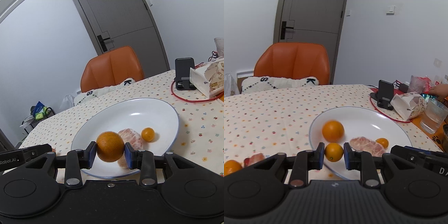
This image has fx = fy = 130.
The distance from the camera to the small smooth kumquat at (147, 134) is 21cm.
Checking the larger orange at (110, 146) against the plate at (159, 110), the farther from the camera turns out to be the plate.
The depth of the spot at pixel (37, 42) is 146cm.
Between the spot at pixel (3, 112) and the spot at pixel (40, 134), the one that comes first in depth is the spot at pixel (40, 134).
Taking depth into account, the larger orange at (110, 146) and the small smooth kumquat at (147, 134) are 10cm apart.
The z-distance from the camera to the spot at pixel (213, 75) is 22cm.
